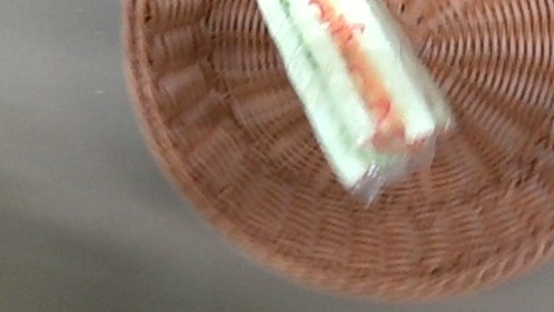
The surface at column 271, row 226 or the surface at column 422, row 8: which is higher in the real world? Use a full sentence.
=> The one that's higher is the surface at column 271, row 226.
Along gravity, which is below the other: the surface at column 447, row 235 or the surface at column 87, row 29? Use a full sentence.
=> The one that's lower is the surface at column 87, row 29.
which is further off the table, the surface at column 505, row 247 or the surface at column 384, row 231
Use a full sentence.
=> The one that's higher is the surface at column 505, row 247.
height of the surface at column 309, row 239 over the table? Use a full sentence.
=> The surface at column 309, row 239 is 1.5 in above the table.
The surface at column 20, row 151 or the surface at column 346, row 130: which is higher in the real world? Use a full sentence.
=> The one that's higher is the surface at column 346, row 130.
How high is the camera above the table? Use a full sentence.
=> The lens's height over the table is 15.4 in.
